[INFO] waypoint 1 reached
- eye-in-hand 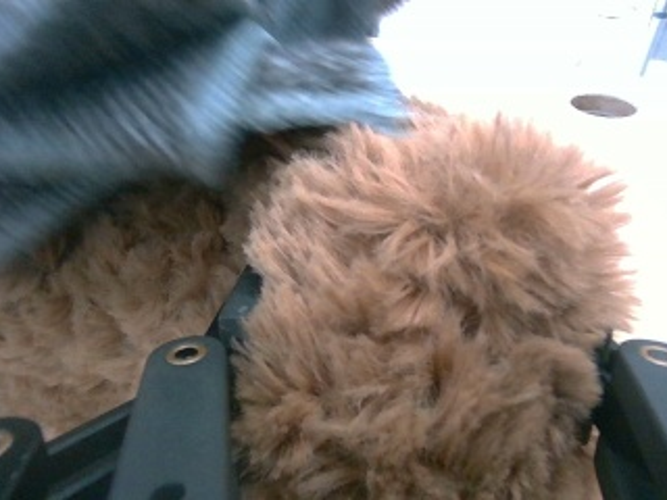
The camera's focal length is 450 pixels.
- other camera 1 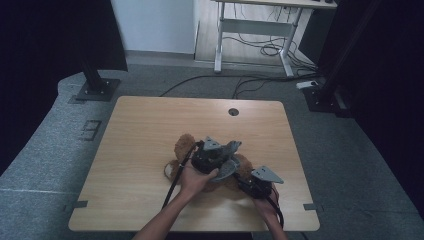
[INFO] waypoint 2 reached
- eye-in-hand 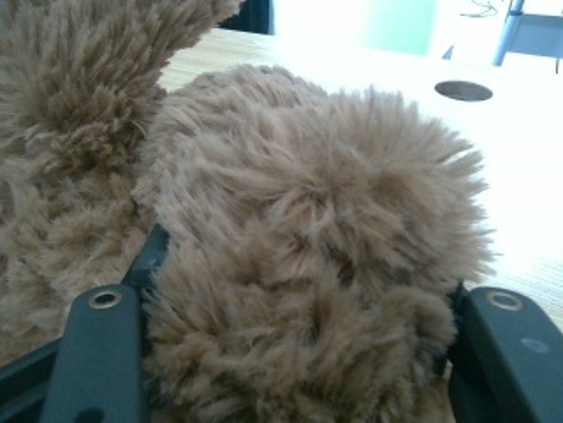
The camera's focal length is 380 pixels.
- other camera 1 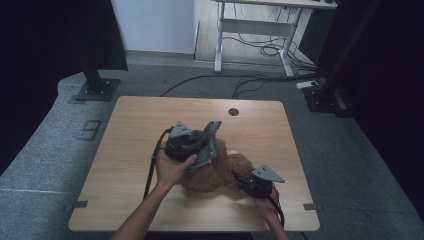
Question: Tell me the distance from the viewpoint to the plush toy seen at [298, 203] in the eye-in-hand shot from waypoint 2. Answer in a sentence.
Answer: I'd say 7 centimetres.

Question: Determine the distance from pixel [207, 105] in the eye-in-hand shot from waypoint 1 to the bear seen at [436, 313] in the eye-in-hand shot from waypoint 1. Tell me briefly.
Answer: approx 5 centimetres

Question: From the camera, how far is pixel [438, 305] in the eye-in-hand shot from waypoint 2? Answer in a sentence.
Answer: The depth is 7 centimetres.

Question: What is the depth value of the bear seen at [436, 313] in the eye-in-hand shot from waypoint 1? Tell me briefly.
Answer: Maybe 7 centimetres.

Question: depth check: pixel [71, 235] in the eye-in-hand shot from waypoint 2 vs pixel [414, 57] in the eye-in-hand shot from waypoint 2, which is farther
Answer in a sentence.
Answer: Pixel [414, 57] in the eye-in-hand shot from waypoint 2 lies farther out.

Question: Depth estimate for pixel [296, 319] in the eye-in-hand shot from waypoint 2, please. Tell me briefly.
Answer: Maybe 7 centimetres.

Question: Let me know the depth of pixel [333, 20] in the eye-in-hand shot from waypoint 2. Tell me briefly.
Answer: Around 172 centimetres.

